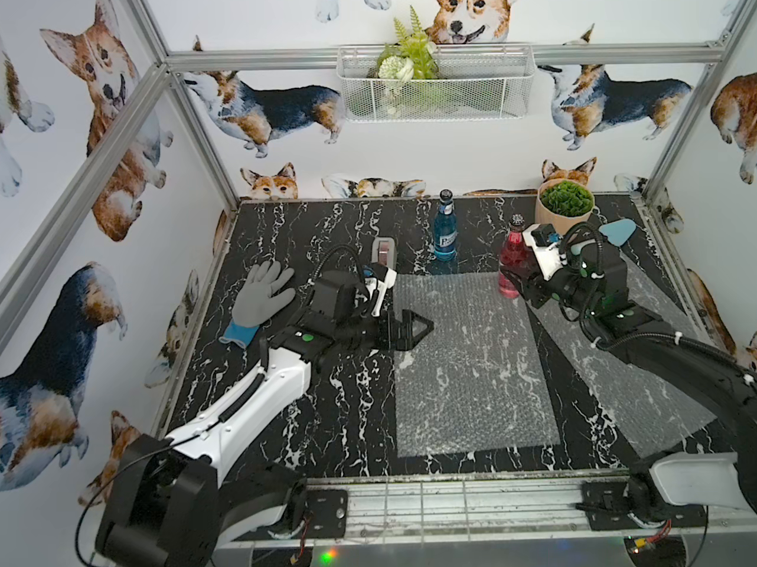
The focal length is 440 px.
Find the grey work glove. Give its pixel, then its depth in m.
(263, 293), 1.031 m
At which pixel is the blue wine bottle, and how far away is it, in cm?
(446, 222), 100.8 cm
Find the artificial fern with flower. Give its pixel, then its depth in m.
(407, 69), 0.831 m
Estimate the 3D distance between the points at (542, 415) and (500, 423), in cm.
8.6
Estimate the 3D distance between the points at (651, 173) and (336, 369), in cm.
98.4
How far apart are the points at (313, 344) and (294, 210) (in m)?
0.692
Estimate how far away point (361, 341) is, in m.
0.709
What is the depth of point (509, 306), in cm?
101.2
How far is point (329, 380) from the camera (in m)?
0.908
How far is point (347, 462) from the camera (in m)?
0.813
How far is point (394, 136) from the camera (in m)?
1.147
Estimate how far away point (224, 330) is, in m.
0.978
